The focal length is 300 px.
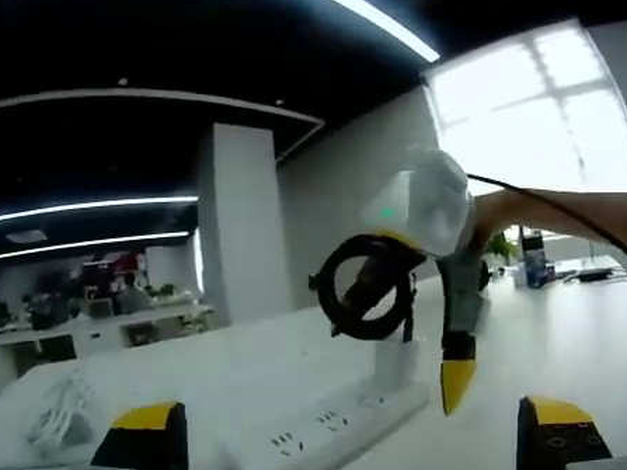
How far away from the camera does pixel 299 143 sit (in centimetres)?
383.2

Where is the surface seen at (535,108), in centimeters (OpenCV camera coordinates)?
(168.5, -106.9, 170.8)

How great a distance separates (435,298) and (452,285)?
2.477ft

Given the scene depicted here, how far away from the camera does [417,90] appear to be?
2.56 metres

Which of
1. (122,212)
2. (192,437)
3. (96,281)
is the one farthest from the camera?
(122,212)

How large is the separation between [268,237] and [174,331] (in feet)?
6.73

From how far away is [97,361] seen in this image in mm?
581

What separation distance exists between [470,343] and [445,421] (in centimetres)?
8.2

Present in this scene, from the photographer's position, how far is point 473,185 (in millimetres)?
2208

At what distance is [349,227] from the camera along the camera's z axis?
10.843 feet

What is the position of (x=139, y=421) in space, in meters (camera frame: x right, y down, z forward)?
(-0.063, 0.061, 0.075)

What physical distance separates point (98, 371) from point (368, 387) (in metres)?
0.61

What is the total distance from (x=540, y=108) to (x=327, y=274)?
2457 mm

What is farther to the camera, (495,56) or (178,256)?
(178,256)

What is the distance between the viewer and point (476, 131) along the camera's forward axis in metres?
2.14

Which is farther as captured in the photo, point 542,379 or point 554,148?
point 554,148

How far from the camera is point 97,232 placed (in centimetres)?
425.9

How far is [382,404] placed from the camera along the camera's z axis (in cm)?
22.4

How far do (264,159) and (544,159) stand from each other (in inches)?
104.47

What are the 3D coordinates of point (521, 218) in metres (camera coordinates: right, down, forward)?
(0.178, -0.020, 0.212)

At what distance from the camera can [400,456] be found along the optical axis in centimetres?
17.0

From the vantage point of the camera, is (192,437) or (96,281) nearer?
(192,437)

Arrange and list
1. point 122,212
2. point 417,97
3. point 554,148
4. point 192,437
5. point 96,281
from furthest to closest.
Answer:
point 122,212 → point 96,281 → point 417,97 → point 554,148 → point 192,437
